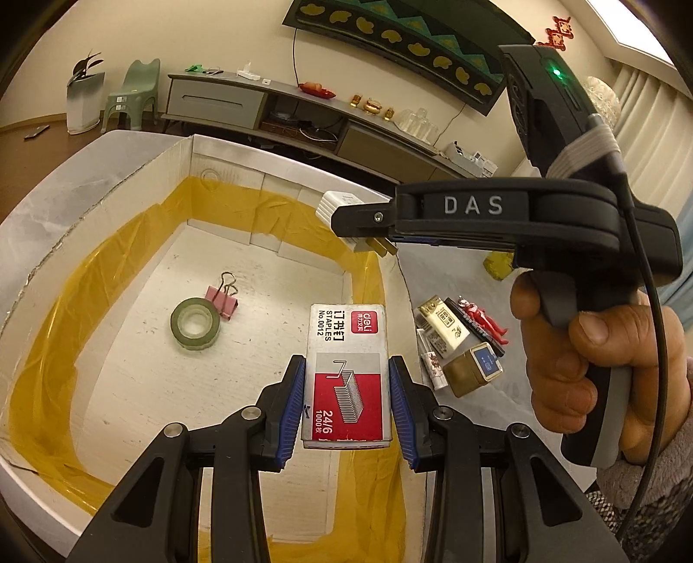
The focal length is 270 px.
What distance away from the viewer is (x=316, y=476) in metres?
0.181

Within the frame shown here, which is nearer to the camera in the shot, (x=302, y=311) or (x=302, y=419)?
(x=302, y=419)

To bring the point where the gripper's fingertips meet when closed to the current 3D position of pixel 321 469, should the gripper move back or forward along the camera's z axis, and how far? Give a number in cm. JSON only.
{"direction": "forward", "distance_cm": 5.6}

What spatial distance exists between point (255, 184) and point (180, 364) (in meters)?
0.190

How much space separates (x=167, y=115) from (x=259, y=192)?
1.588 m

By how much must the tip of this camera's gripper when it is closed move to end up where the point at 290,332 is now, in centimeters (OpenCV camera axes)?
(-5.5, 0.4, 12.9)

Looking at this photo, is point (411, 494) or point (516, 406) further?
point (516, 406)

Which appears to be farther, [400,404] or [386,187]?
[386,187]

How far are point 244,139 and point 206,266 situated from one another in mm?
1613

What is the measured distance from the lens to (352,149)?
4.388 ft

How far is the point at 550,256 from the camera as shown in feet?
0.281

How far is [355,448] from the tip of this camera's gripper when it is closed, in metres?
0.045

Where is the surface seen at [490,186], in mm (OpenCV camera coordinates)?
(45, -34, 69)

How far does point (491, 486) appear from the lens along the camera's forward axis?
0.221 meters

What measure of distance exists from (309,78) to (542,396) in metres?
1.851

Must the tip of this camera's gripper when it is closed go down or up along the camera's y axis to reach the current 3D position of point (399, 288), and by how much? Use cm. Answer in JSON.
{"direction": "up", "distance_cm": 3.9}

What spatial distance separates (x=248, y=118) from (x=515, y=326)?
60.69 inches

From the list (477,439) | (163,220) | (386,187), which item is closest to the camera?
(477,439)

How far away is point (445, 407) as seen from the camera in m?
0.080

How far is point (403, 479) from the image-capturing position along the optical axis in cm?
10.9

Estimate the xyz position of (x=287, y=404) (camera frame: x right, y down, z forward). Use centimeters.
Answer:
(-2.1, 3.8, 8.6)

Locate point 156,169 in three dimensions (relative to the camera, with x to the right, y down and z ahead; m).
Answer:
(-0.162, -0.106, 0.166)

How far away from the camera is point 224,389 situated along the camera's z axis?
0.197m

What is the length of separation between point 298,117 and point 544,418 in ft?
5.798

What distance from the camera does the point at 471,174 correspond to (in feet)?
5.291

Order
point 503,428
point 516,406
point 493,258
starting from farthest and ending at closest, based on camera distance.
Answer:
1. point 493,258
2. point 516,406
3. point 503,428

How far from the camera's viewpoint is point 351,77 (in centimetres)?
126.4
